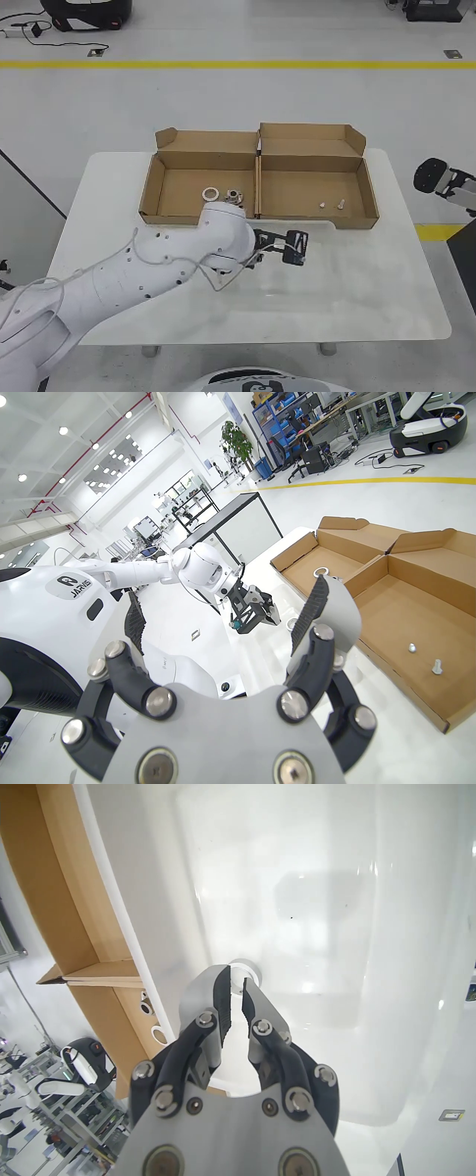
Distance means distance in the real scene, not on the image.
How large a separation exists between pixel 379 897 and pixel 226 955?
0.520ft

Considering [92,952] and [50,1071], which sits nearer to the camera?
[92,952]

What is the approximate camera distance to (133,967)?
0.827ft

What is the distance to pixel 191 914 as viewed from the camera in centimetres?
21.5

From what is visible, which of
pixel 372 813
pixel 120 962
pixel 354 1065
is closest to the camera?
pixel 372 813

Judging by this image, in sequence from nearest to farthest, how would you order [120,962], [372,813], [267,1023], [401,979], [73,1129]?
[267,1023], [372,813], [401,979], [120,962], [73,1129]

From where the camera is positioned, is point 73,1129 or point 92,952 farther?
point 73,1129

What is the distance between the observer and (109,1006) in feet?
1.165

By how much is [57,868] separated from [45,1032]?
449.1 cm

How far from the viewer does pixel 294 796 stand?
13.3cm

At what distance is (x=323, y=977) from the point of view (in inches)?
7.39

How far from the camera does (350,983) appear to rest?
0.589ft

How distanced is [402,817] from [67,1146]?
205.05 inches

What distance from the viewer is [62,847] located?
0.248 metres

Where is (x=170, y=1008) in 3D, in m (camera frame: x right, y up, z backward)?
(-0.061, -0.025, -0.175)

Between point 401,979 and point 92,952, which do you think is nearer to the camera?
point 401,979

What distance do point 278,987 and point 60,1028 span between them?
3.801 m

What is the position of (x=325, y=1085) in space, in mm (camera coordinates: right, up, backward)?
(36, -41, -68)

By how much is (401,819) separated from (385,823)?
1.2 centimetres

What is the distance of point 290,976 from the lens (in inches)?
7.90

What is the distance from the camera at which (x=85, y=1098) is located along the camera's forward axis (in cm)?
290.8

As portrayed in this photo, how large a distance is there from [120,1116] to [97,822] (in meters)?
4.771

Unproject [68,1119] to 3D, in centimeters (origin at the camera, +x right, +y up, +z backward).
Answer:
(-260.3, -216.9, -255.1)
